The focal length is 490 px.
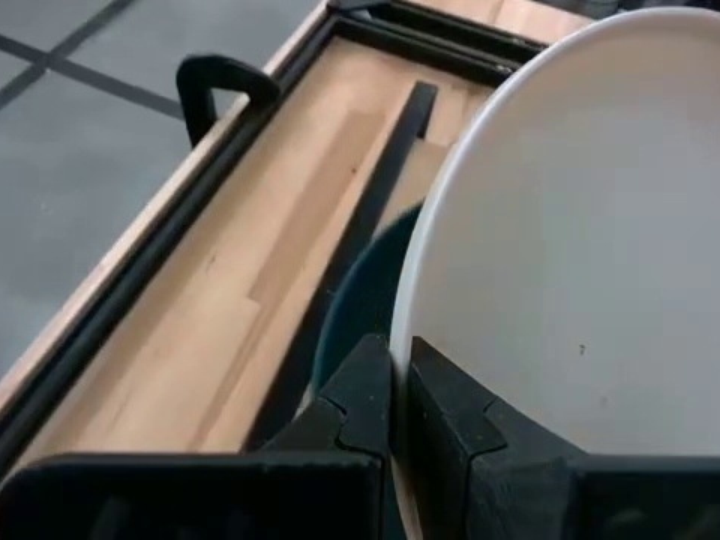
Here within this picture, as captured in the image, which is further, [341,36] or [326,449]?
[341,36]

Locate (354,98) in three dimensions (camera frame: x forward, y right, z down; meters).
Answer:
(0.476, -0.005, -0.168)

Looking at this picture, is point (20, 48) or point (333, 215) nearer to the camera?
point (333, 215)

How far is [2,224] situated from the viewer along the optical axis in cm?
129.4

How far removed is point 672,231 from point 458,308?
0.080 meters

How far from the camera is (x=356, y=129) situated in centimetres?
45.5

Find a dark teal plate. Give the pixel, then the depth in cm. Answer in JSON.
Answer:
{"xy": [354, 306], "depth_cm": 15.9}

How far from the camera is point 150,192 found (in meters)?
1.377

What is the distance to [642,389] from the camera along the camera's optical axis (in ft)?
0.484

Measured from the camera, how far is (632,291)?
146 mm

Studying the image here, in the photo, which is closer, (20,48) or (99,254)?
(99,254)

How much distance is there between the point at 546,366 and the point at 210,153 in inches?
13.50

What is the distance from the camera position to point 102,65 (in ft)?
5.354

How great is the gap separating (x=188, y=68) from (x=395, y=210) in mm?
219

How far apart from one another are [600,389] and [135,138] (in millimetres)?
1594

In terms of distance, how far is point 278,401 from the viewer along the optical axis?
1.049ft

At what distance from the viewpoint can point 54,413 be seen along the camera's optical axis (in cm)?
30.2

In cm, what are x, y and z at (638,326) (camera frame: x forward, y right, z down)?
(14.7, 8.4, 1.7)
